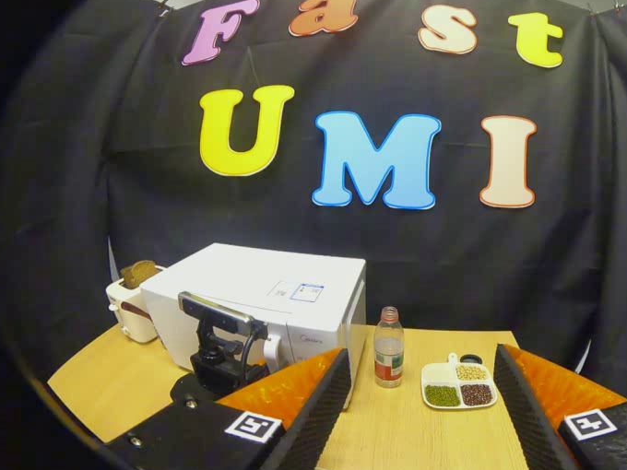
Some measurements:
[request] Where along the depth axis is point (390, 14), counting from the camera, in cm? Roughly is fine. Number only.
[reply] 66
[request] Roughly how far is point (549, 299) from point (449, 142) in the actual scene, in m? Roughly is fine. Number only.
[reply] 0.62
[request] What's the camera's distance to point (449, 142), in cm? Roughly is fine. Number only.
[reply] 70
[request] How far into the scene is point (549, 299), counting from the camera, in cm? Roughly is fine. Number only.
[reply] 65
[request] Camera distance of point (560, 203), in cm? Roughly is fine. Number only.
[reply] 62
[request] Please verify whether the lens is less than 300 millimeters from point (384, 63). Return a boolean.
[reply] false
